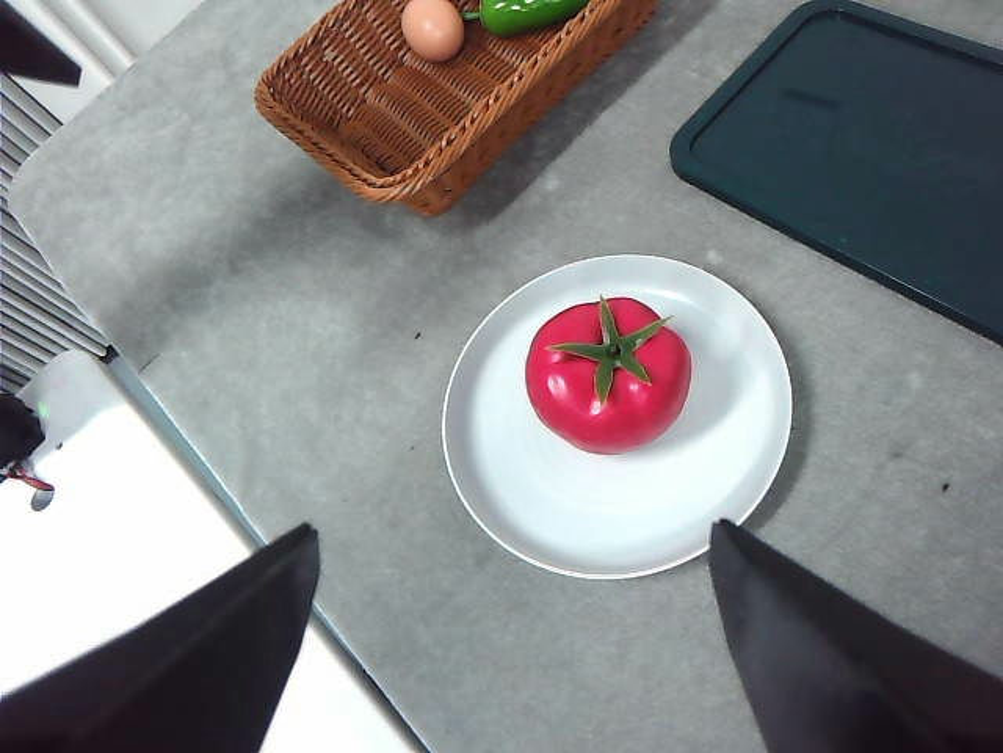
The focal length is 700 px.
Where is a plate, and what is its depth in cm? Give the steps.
Location: (580, 513)
Edge pixels: (442, 417), (790, 417)
Size in the image = 790 - 442 = 348 px
Real size: about 18.5 cm
Depth = focal length * real size / size in the image = 700 * 18.5 / 348 = 37.2 cm
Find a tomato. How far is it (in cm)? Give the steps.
Location: (607, 391)
Edge pixels: (525, 375), (690, 375)
Size in the image = 690 - 525 = 165 px
Real size: about 8.0 cm
Depth = focal length * real size / size in the image = 700 * 8.0 / 165 = 33.9 cm
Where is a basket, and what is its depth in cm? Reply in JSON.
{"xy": [405, 129], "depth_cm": 53.0}
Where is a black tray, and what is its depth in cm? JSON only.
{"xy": [854, 132], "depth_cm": 41.7}
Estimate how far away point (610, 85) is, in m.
0.498
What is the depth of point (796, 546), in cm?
33.4
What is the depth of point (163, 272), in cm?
55.5
